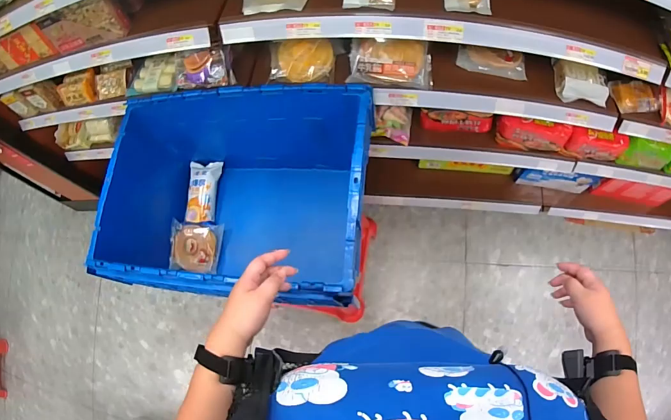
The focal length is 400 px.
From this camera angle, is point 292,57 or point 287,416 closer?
point 287,416

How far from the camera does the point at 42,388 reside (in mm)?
1466

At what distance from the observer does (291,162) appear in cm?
107.8

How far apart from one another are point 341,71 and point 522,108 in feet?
1.37

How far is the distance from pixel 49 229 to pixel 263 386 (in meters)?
2.03

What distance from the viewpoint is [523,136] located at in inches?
37.76

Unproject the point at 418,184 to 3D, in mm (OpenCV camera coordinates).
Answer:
(283, -88, 1336)

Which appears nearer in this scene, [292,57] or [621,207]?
[292,57]

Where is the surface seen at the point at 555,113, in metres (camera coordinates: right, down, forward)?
(0.495, -0.234, 0.784)

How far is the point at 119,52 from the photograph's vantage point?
2.297ft

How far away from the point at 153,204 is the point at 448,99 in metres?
0.81

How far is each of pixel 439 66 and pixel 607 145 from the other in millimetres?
534

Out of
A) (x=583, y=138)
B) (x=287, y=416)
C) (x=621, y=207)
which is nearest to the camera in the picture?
(x=287, y=416)

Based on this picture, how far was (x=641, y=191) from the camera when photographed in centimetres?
109.6

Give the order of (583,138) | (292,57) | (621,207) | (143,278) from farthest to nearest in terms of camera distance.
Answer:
(621,207)
(583,138)
(292,57)
(143,278)

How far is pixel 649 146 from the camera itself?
84.7 centimetres

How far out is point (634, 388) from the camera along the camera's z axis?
13.83 inches

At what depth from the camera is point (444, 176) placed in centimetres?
134.4

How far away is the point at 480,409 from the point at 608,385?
277 mm

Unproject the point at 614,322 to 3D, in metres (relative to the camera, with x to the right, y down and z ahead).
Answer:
(0.370, 0.142, 0.412)

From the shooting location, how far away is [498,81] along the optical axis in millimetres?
801

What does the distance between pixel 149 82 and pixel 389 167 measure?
79.6 centimetres

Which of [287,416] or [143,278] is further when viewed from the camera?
[143,278]
